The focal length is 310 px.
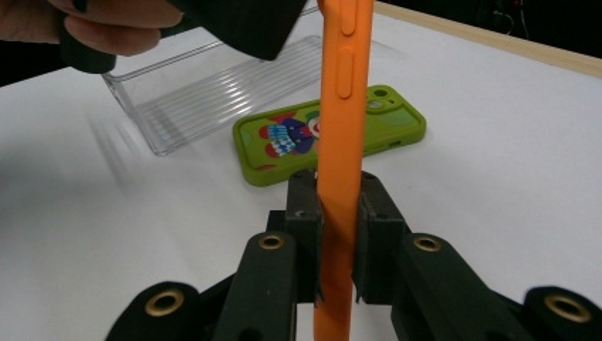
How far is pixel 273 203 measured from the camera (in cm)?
21.6

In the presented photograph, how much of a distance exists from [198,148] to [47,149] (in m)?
0.148

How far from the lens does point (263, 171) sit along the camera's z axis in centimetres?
22.2

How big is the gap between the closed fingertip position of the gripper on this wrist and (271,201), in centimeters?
11.0

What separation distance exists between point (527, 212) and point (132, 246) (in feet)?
0.836

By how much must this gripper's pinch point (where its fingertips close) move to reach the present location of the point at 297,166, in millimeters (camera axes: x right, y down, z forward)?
(-11, -9, 114)

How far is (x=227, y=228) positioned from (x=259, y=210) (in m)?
0.024

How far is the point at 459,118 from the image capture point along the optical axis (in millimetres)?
266

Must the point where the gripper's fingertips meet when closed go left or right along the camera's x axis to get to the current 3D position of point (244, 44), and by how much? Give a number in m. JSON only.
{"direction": "left", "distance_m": 0.021}

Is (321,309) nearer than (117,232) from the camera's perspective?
Yes

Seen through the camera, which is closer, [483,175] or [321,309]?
[321,309]

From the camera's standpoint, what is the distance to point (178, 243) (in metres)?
0.200

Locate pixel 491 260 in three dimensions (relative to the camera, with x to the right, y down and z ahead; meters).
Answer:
(0.108, 0.051, 0.174)

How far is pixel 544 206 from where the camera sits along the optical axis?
196 mm

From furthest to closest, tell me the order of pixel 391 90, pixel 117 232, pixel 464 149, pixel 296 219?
pixel 391 90 → pixel 464 149 → pixel 117 232 → pixel 296 219

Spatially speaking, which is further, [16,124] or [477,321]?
[16,124]

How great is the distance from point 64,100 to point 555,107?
49.6 cm

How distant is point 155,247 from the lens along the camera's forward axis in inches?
7.83

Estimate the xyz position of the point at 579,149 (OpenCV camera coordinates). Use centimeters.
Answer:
(20.8, -1.5, 22.8)

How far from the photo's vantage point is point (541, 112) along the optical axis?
26.2 cm

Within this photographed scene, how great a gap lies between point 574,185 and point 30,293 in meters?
0.352

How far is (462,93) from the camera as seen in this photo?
0.291 m

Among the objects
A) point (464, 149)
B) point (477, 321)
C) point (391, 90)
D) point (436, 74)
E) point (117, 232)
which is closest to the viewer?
point (477, 321)

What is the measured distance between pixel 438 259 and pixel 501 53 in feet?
1.213

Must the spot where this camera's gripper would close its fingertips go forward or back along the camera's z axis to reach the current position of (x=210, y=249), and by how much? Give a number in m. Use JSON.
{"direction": "forward", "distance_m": 0.082}

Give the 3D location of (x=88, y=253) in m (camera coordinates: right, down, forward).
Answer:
(-0.139, 0.054, 0.200)

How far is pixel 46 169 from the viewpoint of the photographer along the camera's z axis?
264 millimetres
